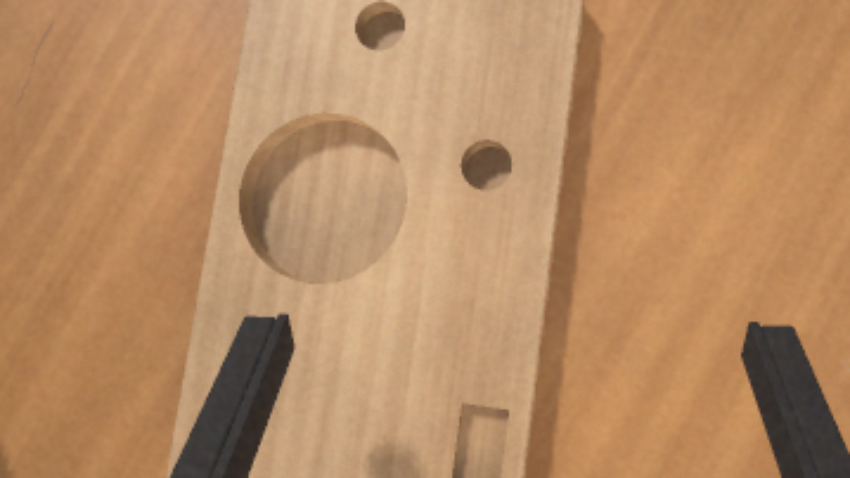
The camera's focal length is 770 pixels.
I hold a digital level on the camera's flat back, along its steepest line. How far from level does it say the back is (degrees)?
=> About 12 degrees.
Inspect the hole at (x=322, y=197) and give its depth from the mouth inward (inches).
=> About 0.3 inches.
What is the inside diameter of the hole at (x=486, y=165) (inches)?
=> About 0.5 inches.
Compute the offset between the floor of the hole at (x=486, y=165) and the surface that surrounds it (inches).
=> About 0.3 inches.
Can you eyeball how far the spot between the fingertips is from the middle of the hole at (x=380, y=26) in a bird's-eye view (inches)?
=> About 3.2 inches.
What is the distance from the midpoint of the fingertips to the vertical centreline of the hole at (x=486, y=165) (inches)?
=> About 1.6 inches.
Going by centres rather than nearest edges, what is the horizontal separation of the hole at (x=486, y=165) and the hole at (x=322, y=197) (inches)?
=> About 1.6 inches.
